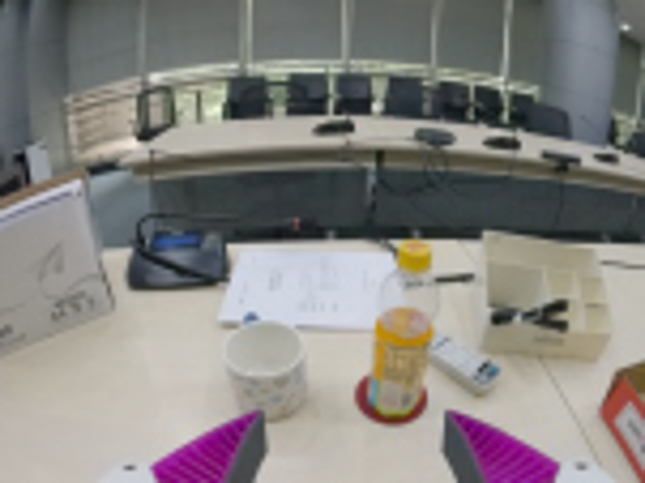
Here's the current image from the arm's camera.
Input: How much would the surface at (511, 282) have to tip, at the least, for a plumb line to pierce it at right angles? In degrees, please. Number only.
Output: 88
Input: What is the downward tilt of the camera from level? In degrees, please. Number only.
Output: 27
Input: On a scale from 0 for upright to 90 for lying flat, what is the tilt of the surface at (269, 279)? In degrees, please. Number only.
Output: 88
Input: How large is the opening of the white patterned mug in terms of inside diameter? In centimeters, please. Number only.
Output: 8.7
